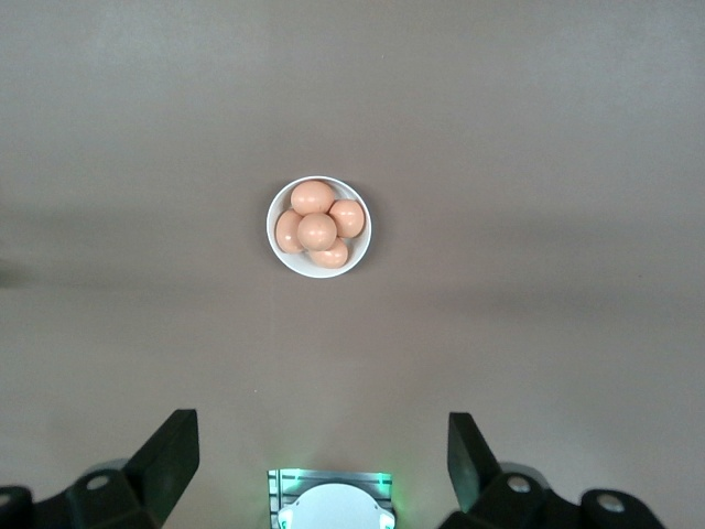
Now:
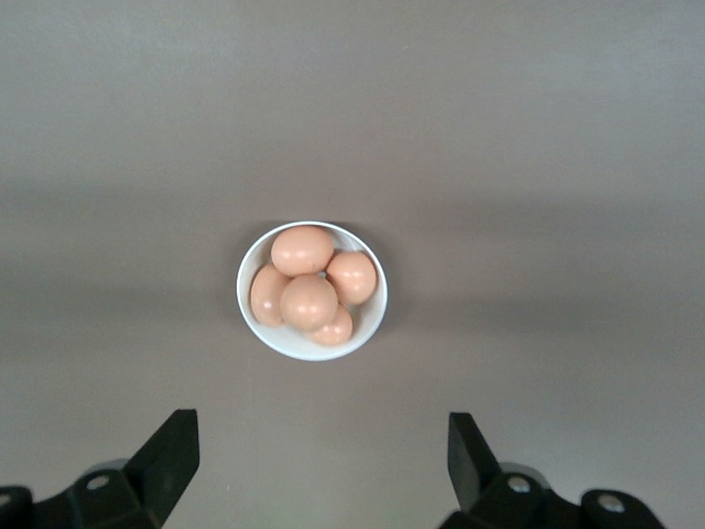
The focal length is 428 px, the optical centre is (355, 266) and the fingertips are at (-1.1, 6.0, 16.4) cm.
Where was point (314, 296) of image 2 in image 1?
[320, 223]
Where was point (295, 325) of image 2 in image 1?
[307, 246]
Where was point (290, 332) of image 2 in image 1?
[303, 259]
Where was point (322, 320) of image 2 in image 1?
[325, 241]
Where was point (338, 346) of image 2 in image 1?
[337, 268]
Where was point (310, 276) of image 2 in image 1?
[317, 213]
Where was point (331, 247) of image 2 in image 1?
[332, 197]
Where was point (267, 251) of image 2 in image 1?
[288, 199]
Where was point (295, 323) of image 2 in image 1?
[307, 244]
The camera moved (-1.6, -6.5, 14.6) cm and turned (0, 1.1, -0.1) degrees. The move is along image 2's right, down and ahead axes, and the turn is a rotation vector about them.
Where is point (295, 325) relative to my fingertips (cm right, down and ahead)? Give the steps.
Match in image 1: (307, 246)
Lens distortion: small
Corrected for the turn = (307, 246) rotated by (0, -1.1, 0.1) degrees = (299, 246)
Disparity in y = 246 − 325 = -79 px
Pixels from centre = 246 − 266 = -20 px
Depth = (focal length × move down − pixels from centre × move ahead) / disparity = (428 × (-6.5) − (-20) × 14.6) / (-79) = (-2782 − (-292)) / (-79) = -2490 / (-79) = 31.5 cm
Right of the camera = (x − centre x) × depth / focal length = (295 − 355) × 31.5 / 428 = -4.4 cm
Down from the camera = (y − centre y) × depth / focal length = (325 − 266) × 31.5 / 428 = 4.3 cm
From the fingertips = (right, down, depth) − fingertips = (-4.4, 4.3, 31.5) − (-1.1, 6.0, 16.4) = (-3.3, -1.7, 15.1) cm
Between the fingers? no
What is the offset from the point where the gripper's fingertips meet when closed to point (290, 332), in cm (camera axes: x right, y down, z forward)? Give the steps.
Match in image 1: (303, 259)
Lens distortion: small
Corrected for the turn = (303, 259) rotated by (0, -1.1, 0.1) degrees = (295, 259)
Disparity in y = 259 − 332 = -73 px
Pixels from centre = 259 − 266 = -7 px
Depth = (focal length × move down − pixels from centre × move ahead) / disparity = (428 × (-6.5) − (-7) × 14.6) / (-73) = (-2782 − (-102.2)) / (-73) = -2679.8 / (-73) = 36.7 cm
Right of the camera = (x − centre x) × depth / focal length = (290 − 355) × 36.7 / 428 = -5.6 cm
Down from the camera = (y − centre y) × depth / focal length = (332 − 266) × 36.7 / 428 = 5.7 cm
From the fingertips = (right, down, depth) − fingertips = (-5.6, 5.7, 36.7) − (-1.1, 6.0, 16.4) = (-4.5, -0.3, 20.3) cm
Between the fingers? no
